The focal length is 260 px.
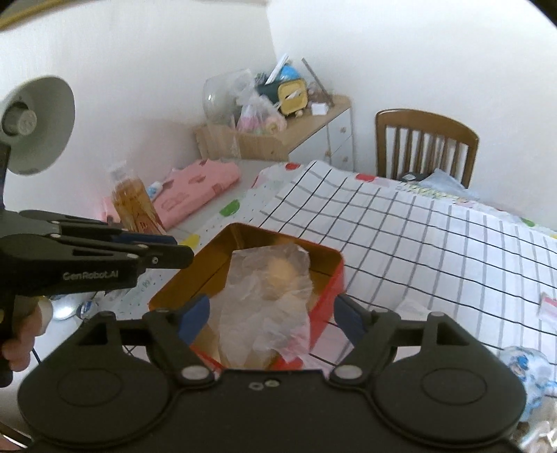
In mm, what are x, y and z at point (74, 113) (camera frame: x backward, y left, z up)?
(-260, 289, 180)

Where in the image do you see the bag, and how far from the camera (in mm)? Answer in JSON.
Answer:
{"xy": [275, 286], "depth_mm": 299}

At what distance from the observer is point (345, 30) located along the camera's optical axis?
0.797m

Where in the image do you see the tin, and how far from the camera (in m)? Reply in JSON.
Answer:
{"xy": [334, 279], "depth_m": 0.274}

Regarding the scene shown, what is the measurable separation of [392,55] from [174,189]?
0.968 metres

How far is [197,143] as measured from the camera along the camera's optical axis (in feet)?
2.701

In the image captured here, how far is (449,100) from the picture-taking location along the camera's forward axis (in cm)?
75.3

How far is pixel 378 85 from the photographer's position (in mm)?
896

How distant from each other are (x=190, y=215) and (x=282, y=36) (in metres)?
0.998

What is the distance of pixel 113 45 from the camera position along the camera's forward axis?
462 mm

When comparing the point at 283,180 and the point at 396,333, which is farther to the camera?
the point at 283,180

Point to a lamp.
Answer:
(38, 122)

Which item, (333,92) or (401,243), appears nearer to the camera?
(401,243)

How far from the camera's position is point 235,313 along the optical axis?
0.288 m

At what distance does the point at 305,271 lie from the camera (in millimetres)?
303

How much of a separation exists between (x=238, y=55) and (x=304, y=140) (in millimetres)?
514

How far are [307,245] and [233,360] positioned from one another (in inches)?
6.53

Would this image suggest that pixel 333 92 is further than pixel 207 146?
Yes

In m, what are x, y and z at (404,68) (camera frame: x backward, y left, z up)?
(-0.783, -0.528, 0.682)

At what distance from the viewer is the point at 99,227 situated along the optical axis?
0.178 metres
